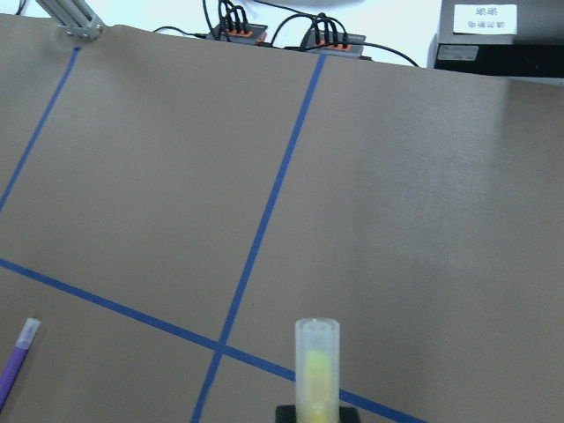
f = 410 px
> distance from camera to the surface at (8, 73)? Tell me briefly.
The surface at (8, 73) sits 72cm from the camera.
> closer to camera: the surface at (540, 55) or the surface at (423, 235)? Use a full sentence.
Of the surface at (540, 55) and the surface at (423, 235), the camera is closer to the surface at (423, 235).
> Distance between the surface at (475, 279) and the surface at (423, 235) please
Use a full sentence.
The distance of the surface at (475, 279) from the surface at (423, 235) is about 7cm.
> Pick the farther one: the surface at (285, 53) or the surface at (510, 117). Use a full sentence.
As for the surface at (285, 53) and the surface at (510, 117), the farther away is the surface at (285, 53).
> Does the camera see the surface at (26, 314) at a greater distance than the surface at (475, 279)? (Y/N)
Y.
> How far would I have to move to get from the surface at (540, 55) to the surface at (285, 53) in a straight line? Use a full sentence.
distance from the surface at (540, 55) to the surface at (285, 53) is roughly 35cm
